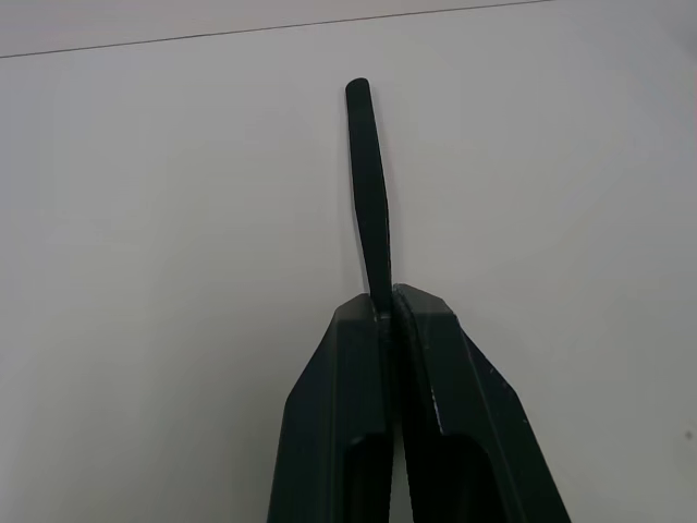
Which has more distance from the camera: the spot at pixel (444,385) or the spot seen at (368,185)? Reply in plain English. -> I'd go with the spot seen at (368,185).
Depth reading at the spot at pixel (340,231)? Reply in plain English. -> About 10.7cm.
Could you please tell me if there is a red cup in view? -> No, there is no red cup in view.
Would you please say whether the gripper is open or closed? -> The gripper is nearly closed, with its jaw tips together around a thin dark object.
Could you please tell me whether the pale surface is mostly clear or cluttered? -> The pale surface is mostly clear.
Could you estimate how far the spot at pixel (320,175) is from the camera? Reply in plain English. -> Roughly 11.6cm from the viewpoint.
Which is closer: the spot at pixel (494,373), the spot at pixel (294,243)? Reply in plain English. -> The spot at pixel (494,373) is nearer the lens.
